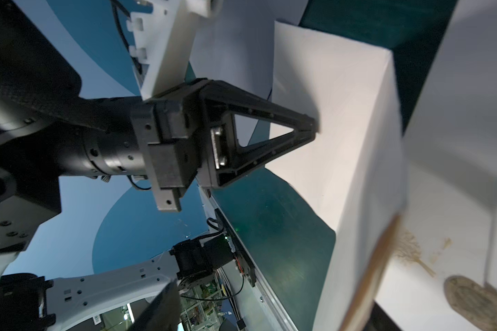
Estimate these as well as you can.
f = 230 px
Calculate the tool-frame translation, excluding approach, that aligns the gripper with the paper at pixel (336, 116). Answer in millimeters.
49 millimeters right, 49 millimeters up.
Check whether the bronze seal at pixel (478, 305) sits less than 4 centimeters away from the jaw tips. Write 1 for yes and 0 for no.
0
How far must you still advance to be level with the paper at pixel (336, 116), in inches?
3.2 inches.
